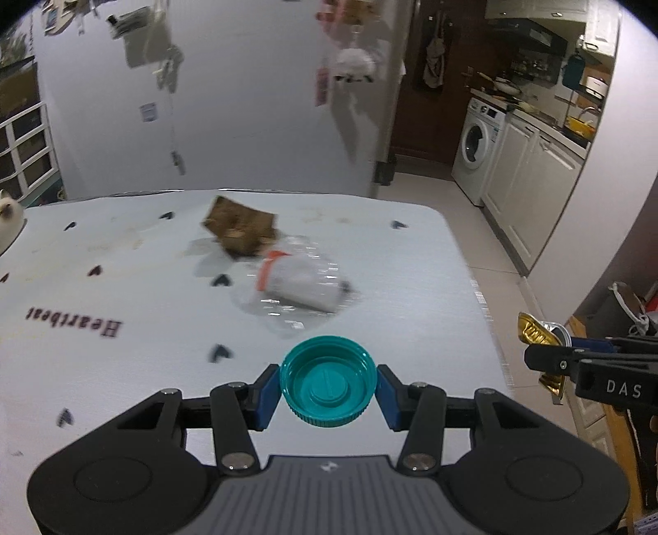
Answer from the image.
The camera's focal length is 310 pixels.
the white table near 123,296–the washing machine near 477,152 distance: 252.9cm
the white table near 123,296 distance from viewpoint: 36.2cm
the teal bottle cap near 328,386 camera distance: 14.1cm
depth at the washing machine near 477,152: 203.9cm
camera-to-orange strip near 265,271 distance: 36.0cm
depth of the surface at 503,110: 161.5cm
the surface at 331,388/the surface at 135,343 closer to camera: the surface at 331,388
